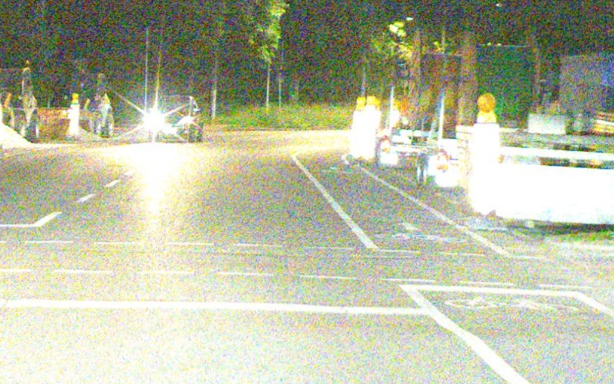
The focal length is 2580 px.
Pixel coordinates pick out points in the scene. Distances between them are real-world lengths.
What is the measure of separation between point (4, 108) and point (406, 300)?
179 ft

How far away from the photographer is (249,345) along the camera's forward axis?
48.4 feet

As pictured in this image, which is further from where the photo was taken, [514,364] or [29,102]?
[29,102]

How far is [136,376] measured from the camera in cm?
1332

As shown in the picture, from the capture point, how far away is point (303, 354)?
567 inches

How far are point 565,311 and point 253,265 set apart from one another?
3631 millimetres

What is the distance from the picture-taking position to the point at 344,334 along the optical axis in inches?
610

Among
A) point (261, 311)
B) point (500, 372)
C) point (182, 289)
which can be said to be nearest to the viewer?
point (500, 372)

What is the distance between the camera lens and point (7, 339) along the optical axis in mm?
14882

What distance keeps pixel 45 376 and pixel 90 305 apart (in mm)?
3999

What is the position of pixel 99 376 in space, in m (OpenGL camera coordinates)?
(-1.06, -0.94, -13.22)

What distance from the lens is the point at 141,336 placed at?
49.8 ft

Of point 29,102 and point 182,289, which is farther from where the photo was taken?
point 29,102

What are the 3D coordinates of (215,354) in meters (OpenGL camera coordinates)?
(-0.51, -0.89, -14.30)

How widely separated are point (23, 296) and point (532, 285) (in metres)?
4.52

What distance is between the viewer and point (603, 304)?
61.6ft

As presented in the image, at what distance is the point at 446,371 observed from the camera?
13751mm

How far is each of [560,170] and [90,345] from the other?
18.7m

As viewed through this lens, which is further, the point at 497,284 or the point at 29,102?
the point at 29,102

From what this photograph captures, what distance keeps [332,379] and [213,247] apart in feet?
33.0

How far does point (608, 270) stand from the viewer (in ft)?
73.9

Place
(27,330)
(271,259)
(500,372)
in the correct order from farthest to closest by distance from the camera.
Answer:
(271,259)
(27,330)
(500,372)

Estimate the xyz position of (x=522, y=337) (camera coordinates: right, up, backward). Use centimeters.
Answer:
(130, -87, -1572)
